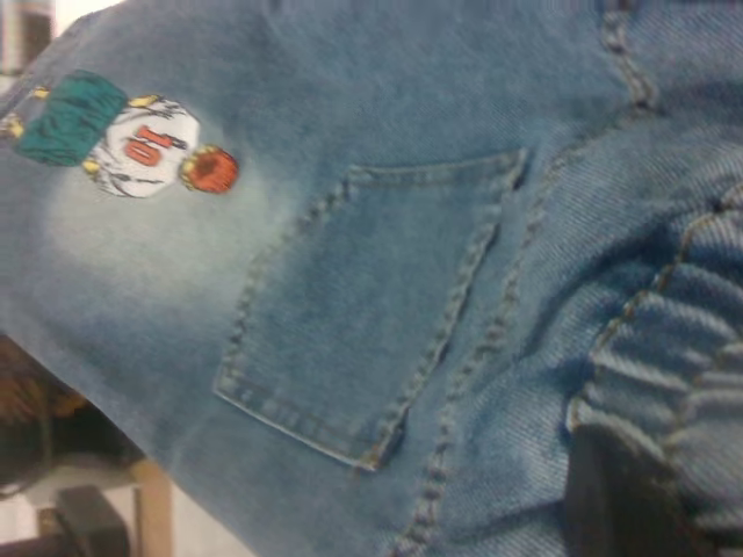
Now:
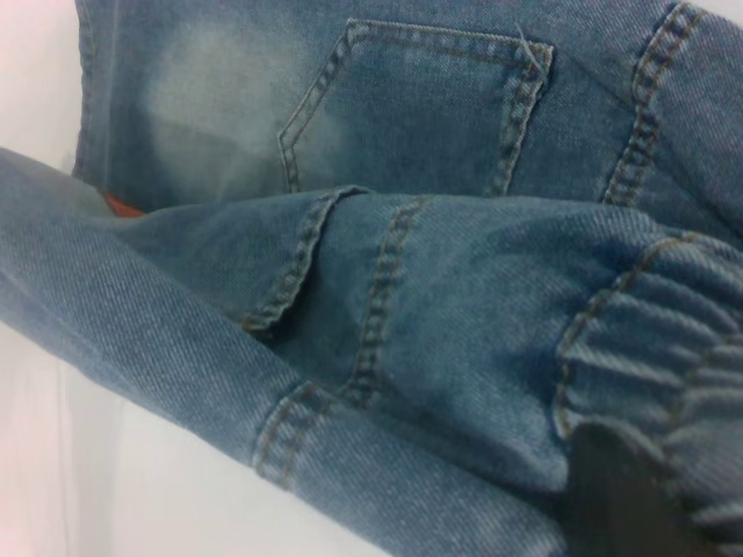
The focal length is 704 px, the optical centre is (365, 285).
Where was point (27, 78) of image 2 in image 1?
out of view
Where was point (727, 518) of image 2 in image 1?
on the gripper
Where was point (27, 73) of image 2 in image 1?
out of view
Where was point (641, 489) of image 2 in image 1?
on the gripper
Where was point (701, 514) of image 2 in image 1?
on the gripper
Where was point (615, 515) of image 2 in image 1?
on the gripper
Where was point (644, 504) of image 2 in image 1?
on the gripper
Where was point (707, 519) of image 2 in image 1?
on the gripper
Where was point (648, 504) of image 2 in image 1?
on the gripper
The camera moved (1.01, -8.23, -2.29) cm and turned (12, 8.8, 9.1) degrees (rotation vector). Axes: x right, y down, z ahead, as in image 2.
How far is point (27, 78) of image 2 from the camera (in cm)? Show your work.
Match in image 1: out of view, so can't triangulate
Estimated depth ≈ 57.9 cm
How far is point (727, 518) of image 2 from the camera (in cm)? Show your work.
Match in image 1: it moves with the camera, so can't triangulate
Estimated depth ≈ 10.8 cm
